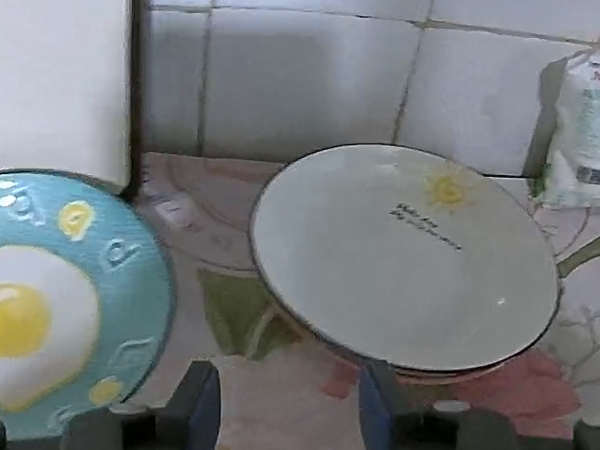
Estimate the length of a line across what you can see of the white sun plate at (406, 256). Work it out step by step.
True size: about 20.1 cm
Opposite edges: (251, 215), (557, 304)
Size in pixels = sqrt((557 - 251)^2 + (304 - 215)^2) = 319 px
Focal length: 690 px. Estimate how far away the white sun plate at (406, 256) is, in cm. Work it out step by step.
Distance from the camera = focal length * true size / size in pixels = 690 * 20.1 / 319 = 43.5 cm
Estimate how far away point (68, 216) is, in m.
0.435
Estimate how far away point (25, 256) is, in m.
0.423
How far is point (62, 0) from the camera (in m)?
0.387
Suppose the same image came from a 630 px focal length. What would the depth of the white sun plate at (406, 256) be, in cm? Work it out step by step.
Distance from the camera = focal length * true size / size in pixels = 630 * 20.1 / 319 = 39.7 cm
